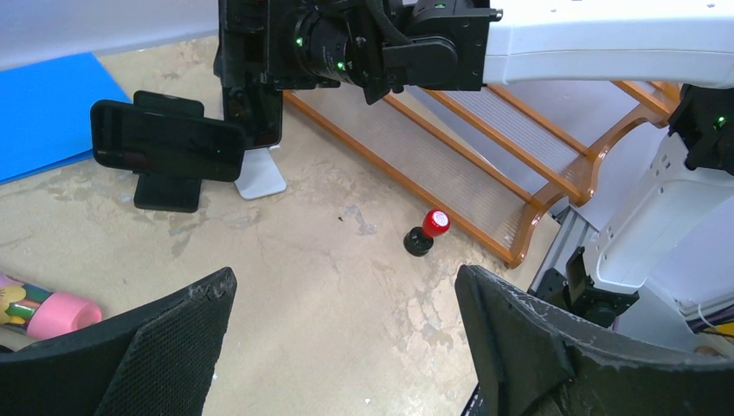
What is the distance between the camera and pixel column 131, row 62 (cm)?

I'd say 55.8 cm.

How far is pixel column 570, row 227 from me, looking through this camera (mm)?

Looks like 736 mm.

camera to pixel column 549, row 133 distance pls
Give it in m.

It's roughly 0.609 m from the lens.

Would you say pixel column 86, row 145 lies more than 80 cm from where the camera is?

No

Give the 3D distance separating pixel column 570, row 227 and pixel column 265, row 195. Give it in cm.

Roughly 58.9 cm in a straight line.

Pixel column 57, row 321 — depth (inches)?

Roughly 12.3 in.

